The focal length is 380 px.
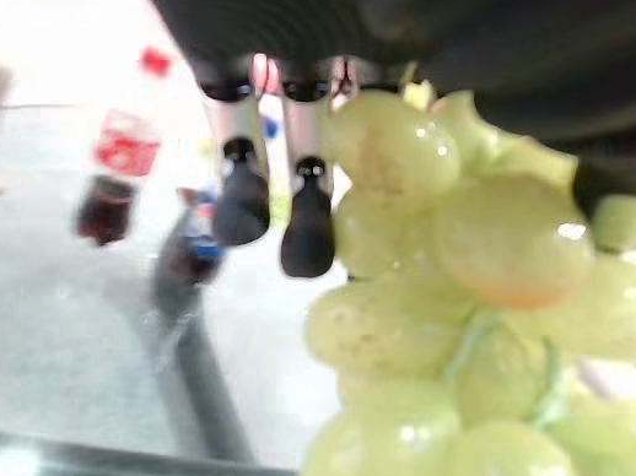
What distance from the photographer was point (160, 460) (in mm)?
327

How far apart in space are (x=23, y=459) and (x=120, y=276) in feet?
0.659

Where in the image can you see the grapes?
(469, 349)

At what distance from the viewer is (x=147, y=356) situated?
1.298 feet

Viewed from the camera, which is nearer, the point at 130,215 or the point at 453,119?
the point at 453,119

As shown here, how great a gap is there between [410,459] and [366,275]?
1.72 inches

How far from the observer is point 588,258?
6.5cm

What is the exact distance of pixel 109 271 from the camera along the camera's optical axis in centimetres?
44.3

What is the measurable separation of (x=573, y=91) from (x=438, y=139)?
35 millimetres

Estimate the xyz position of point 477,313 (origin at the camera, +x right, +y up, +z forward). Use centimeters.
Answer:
(3.2, -1.5, 7.3)

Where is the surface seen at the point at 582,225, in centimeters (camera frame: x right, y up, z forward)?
(4.8, 0.2, 6.6)

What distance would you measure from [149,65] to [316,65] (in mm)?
335

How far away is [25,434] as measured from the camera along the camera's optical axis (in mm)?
297

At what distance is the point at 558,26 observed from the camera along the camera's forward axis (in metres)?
0.042

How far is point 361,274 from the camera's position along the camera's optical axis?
0.095m

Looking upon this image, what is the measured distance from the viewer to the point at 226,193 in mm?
111

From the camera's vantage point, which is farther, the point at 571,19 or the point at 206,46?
the point at 206,46

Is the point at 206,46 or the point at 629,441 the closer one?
the point at 629,441
